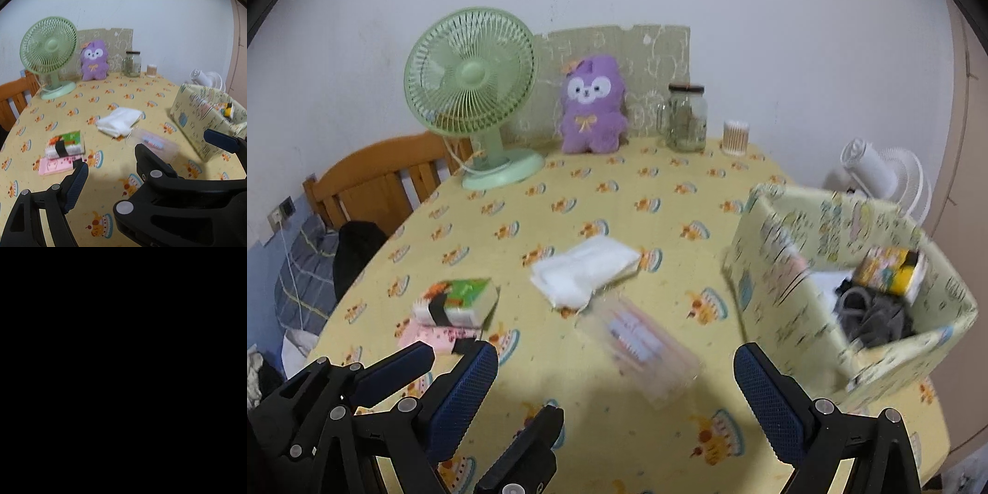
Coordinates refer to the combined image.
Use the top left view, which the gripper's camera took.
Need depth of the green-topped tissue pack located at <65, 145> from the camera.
0.178 meters.
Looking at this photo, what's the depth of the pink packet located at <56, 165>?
0.173 meters.
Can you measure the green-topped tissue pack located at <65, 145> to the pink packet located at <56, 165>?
0.042 meters.
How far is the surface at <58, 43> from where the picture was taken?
0.272 meters.
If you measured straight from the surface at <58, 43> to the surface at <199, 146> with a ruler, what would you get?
0.481 meters.
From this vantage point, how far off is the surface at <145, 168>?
0.078 meters.
